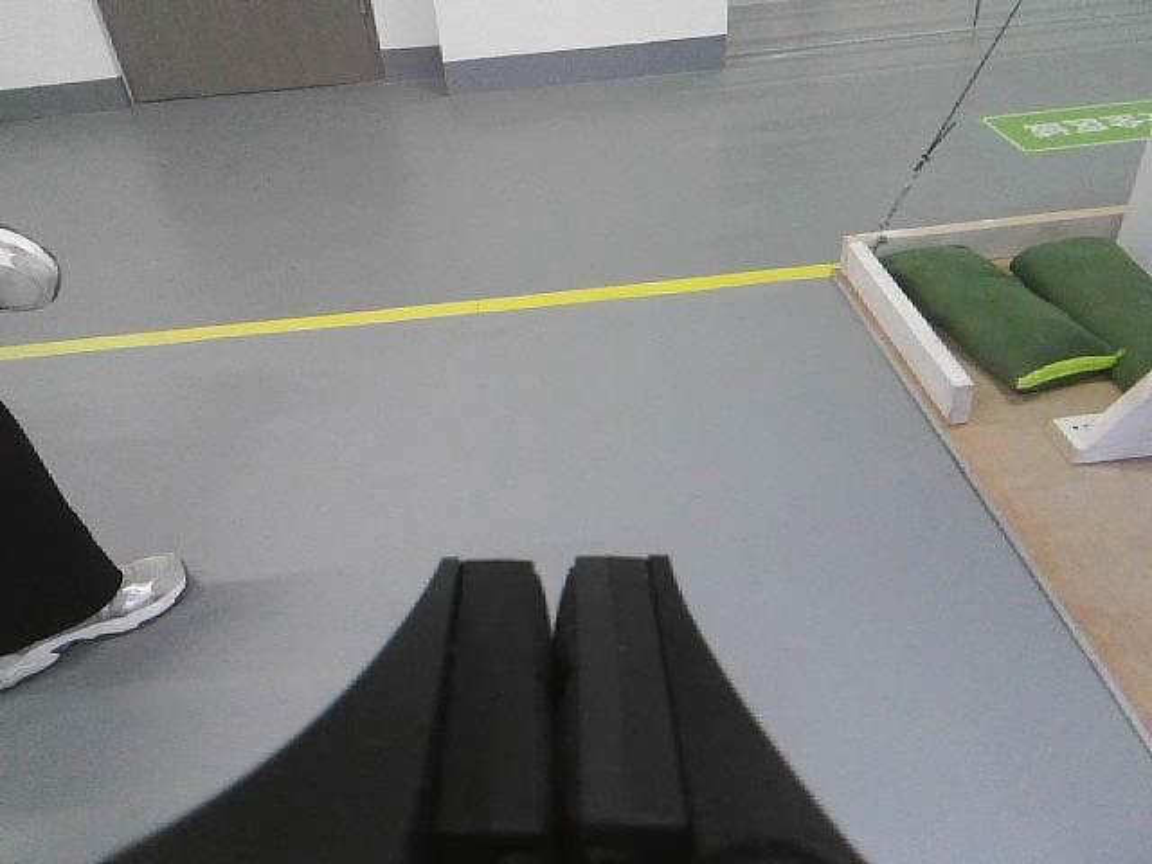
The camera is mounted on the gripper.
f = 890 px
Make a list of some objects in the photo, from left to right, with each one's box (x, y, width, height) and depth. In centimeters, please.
white sneaker: [0, 554, 187, 137]; 130.7 cm
gray door: [99, 0, 284, 101]; 333.9 cm
white wooden frame: [839, 207, 313, 256]; 131.3 cm
green pillow: [880, 245, 238, 147]; 149.5 cm
green pillow: [1012, 238, 140, 151]; 160.1 cm

